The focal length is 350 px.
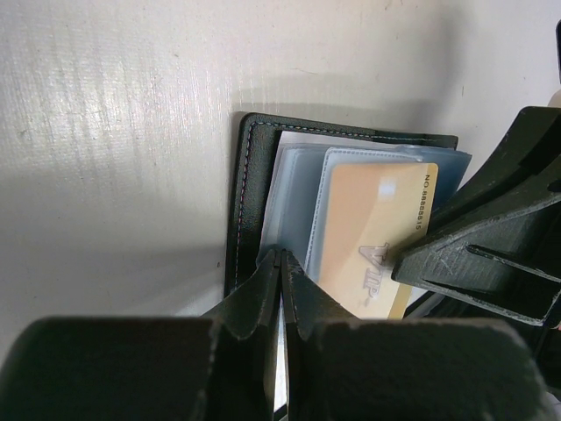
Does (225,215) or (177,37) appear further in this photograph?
(225,215)

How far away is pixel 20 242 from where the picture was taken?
85mm

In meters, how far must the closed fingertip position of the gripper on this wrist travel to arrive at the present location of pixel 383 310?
0.062

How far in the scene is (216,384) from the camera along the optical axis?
34 millimetres

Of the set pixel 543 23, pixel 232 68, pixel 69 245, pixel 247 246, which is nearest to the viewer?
pixel 69 245

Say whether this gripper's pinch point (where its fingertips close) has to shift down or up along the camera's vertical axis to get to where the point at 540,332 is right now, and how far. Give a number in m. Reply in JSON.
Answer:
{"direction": "down", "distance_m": 0.100}

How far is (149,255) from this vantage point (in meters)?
0.109

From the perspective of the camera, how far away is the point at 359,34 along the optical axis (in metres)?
0.153

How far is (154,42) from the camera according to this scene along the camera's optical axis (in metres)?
0.095

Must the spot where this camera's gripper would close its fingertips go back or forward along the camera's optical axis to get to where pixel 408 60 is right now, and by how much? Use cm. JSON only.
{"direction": "forward", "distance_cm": 3.5}

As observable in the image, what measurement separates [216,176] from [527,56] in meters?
0.355

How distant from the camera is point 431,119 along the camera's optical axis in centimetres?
22.1

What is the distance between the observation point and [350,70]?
154 millimetres

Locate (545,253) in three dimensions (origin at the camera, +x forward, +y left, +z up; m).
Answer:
(0.150, -0.117, -0.017)

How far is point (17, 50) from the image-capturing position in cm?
7.6

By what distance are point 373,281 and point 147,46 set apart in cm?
12.9

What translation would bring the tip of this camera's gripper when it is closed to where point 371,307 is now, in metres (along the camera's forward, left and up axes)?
(0.015, -0.044, -0.027)

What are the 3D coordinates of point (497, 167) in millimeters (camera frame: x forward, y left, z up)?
(166, -105, 24)

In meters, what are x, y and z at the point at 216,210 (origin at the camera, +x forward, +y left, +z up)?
(0.123, 0.023, 0.002)

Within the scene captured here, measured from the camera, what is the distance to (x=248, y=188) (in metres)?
0.129

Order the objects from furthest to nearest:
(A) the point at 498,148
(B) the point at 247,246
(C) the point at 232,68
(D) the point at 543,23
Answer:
(D) the point at 543,23 → (A) the point at 498,148 → (B) the point at 247,246 → (C) the point at 232,68

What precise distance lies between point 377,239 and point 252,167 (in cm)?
6.5

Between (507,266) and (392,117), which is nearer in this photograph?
(507,266)

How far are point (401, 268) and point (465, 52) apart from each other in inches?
6.83

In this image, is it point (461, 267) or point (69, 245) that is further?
point (461, 267)

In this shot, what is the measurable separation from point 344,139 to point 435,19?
10.9cm

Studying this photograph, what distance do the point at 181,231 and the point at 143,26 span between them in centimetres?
6.1
